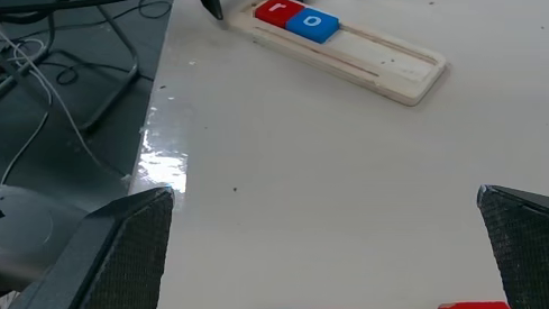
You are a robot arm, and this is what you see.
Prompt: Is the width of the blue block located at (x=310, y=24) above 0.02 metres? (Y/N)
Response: Y

